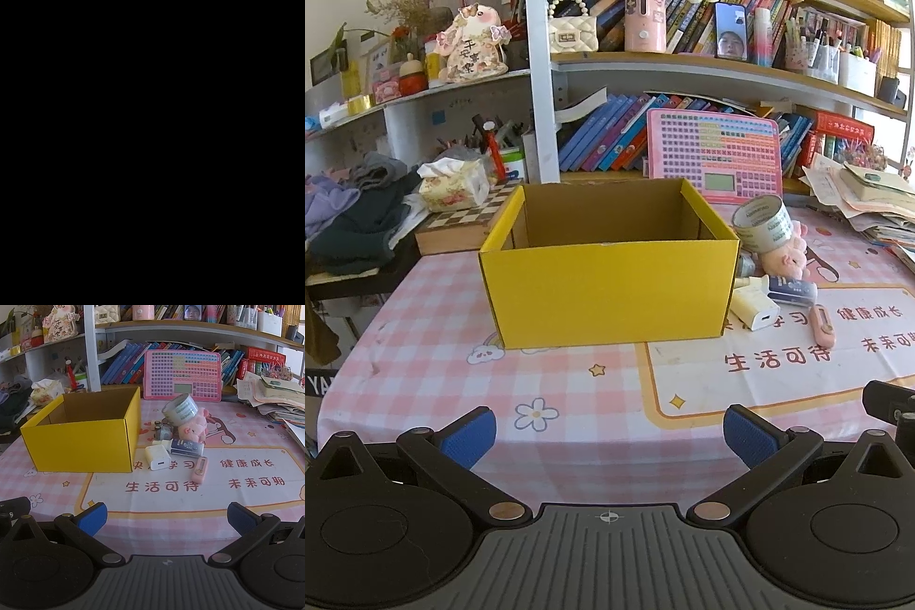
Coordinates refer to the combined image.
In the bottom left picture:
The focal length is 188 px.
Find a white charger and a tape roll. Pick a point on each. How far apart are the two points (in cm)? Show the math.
White charger: at (158, 458), depth ≈ 37.6 cm
Tape roll: at (180, 409), depth ≈ 41.9 cm
Difference across the image ≈ 12.2 cm
Depth difference = 41.9 - 37.6 = 4.3 cm
Straight-line distance = sqrt(difference across the image^2 + depth difference^2) = sqrt(12.2^2 + 4.3^2) = 12.9 cm
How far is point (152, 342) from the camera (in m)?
0.701
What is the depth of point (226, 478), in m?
0.366
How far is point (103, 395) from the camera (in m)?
0.480
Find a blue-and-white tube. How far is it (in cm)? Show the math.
Location: (185, 446)
Opposite edges: (152, 442), (203, 450)
Span in the image = sqrt((203 - 152)^2 + (450 - 442)^2) = 52 px
True span ≈ 11.7 cm
Depth = focal length * true span / span in the image = 188 * 11.7 / 52 = 42.3 cm
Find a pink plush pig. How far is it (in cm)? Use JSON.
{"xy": [195, 428], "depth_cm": 42.7}
